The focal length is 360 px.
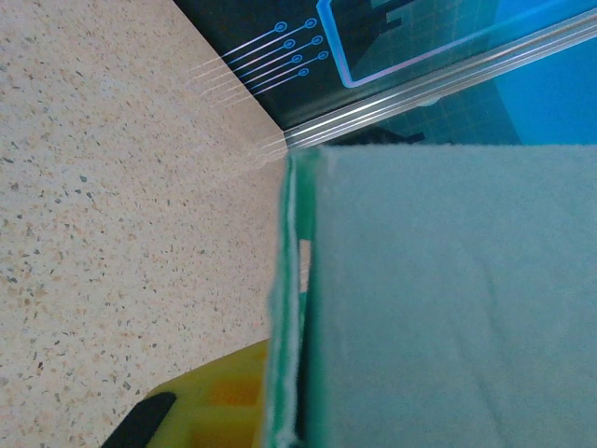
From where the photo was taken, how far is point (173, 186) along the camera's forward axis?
0.27m

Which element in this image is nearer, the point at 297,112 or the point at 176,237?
the point at 176,237

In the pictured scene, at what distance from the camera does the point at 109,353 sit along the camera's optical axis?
168 millimetres

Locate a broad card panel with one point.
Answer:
[448,299]

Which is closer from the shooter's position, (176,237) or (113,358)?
(113,358)

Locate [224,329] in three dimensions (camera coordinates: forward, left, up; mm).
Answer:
(273, 56, -80)

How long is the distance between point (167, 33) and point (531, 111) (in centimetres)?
63.6

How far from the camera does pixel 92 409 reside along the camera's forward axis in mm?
151

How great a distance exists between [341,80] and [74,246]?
579 millimetres

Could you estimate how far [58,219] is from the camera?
0.541 ft

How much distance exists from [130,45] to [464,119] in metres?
0.61

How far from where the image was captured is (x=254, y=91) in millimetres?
609

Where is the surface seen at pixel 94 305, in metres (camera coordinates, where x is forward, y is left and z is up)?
(0.169, 0.096, -0.039)

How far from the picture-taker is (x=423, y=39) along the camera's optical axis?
1.956 feet

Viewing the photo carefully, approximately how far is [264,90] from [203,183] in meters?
0.35

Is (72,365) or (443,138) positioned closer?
(72,365)

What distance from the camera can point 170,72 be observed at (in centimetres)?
32.6

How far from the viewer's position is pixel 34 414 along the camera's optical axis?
0.425 ft
